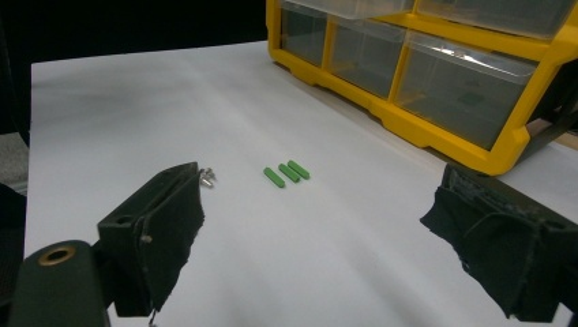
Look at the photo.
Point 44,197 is 0.0cm above the table.
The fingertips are 9.3cm off the table.
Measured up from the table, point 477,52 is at 10.2cm.
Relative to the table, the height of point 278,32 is 4.8cm.
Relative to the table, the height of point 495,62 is 10.0cm.
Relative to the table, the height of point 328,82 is 1.6cm.
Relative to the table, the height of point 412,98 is 4.0cm.
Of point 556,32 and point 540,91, point 540,91 is lower.
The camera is 16.7cm above the table.
